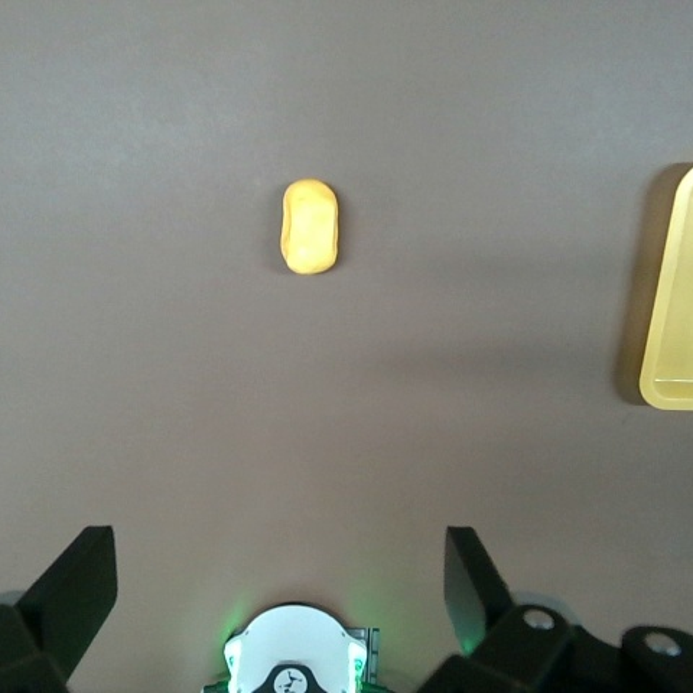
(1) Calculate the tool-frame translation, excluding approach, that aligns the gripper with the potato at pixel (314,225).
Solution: right by 0.7 cm and up by 14.9 cm
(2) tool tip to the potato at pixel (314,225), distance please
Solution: 40.5 cm
